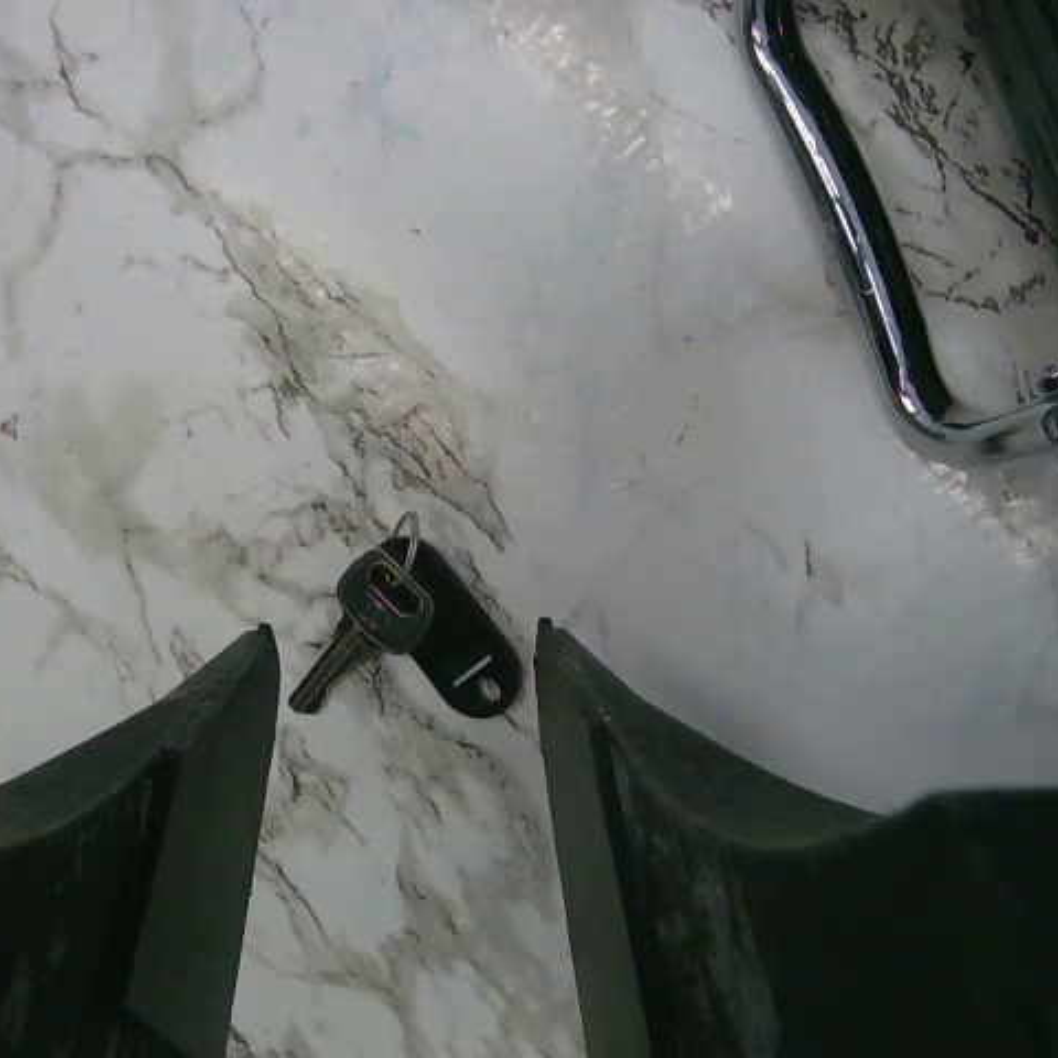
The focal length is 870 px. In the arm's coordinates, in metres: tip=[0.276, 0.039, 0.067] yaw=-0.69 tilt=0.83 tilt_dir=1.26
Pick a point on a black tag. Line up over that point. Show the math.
Black tag: at (457, 635)
Going straight down, the gripper lands at: (503, 592)
Gap right in the picture: about -0.010 m
Gap up in the picture: about -0.011 m
Picture right, in the arm's axes = (cos(yaw), sin(yaw)) = (cos(-0.69), sin(-0.69)) = (0.771, -0.637)
Picture up, in the arm's axes = (-sin(yaw), cos(yaw)) = (0.637, 0.771)
Move = gap right * picture right + gap up * picture up = -0.010 * (0.771, -0.637) + (-0.011) * (0.637, 0.771) = (-0.015, -0.002) m
New position = tip + move = (0.276, 0.039) + (-0.015, -0.002) = (0.261, 0.037) m
Length of the move = sqrt((-0.015)^2 + (-0.002)^2) = 0.015 m
Lined up before moving (within 0.02 m)? 0.015 < 0.02, so yes
